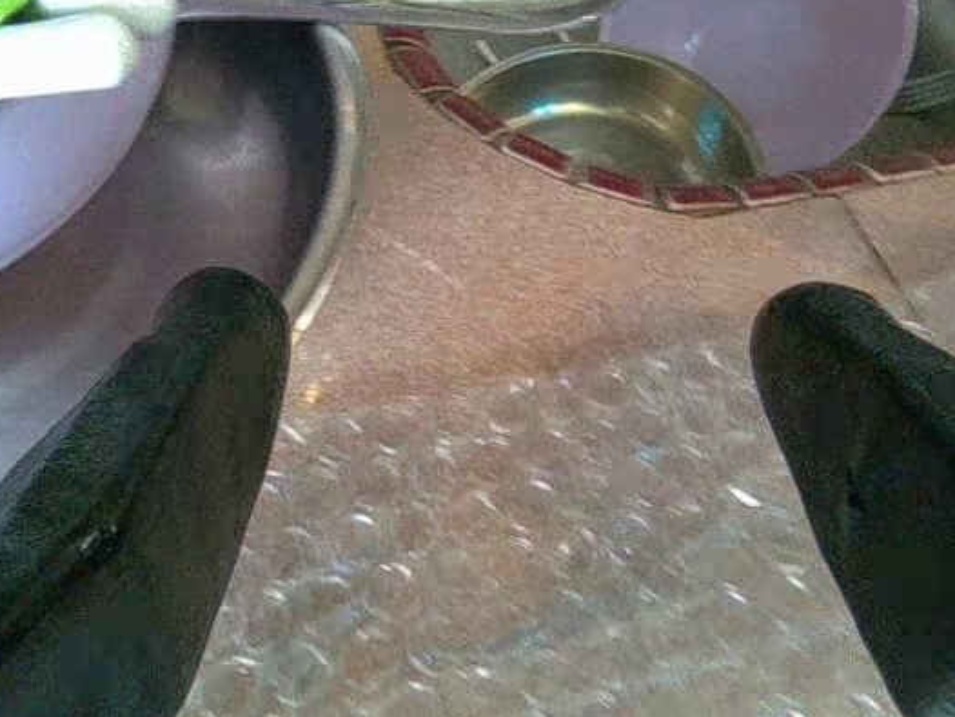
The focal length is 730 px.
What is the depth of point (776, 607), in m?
0.136
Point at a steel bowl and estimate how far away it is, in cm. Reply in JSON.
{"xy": [621, 109], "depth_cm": 36.6}
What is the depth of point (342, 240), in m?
0.161
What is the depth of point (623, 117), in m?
0.364
